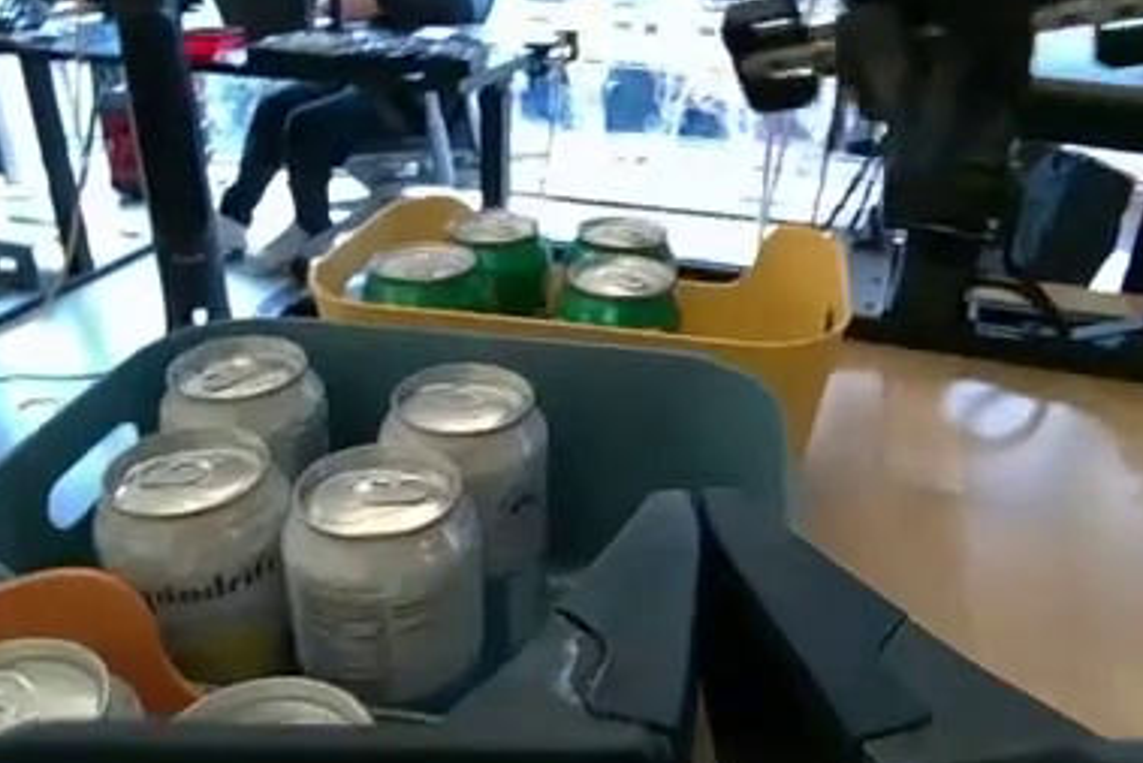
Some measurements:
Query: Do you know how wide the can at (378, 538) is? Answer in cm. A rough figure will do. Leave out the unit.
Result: 6
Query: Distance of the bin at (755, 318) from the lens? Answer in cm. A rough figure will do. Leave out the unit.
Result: 61
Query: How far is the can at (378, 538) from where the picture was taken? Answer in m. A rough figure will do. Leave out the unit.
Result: 0.30
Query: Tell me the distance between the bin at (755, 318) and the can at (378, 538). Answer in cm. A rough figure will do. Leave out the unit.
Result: 36
